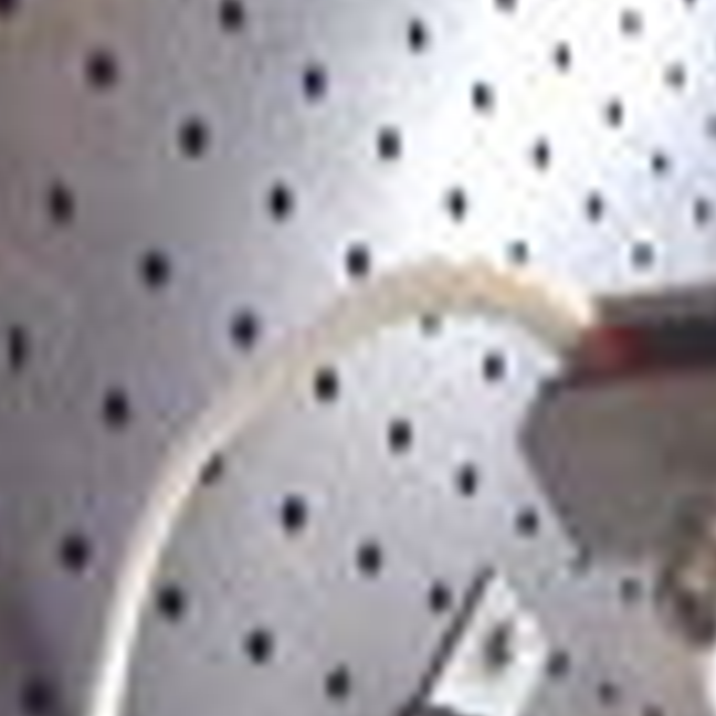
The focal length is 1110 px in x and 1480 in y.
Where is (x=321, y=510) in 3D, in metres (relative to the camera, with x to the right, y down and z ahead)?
(-0.009, 0.028, 0.266)

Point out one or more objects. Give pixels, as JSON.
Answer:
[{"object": "cable", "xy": [142, 531]}]

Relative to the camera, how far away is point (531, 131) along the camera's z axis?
0.309m

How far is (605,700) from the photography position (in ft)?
1.095

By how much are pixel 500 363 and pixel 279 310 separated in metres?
0.075

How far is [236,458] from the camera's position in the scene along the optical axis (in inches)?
9.91

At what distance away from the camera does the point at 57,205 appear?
9.34 inches

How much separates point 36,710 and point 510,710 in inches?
5.35

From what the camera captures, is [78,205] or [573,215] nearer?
[78,205]

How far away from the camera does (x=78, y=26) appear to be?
22.9 cm

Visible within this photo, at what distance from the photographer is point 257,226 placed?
0.837 feet

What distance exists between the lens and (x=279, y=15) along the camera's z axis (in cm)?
25.9

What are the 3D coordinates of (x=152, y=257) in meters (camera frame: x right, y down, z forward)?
(-0.046, -0.017, 0.244)

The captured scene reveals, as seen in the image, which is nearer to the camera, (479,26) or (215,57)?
(215,57)

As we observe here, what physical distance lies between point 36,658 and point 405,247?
12.0 centimetres

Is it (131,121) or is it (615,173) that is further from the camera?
(615,173)

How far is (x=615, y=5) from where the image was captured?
1.090 feet

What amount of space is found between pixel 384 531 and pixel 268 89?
0.286ft
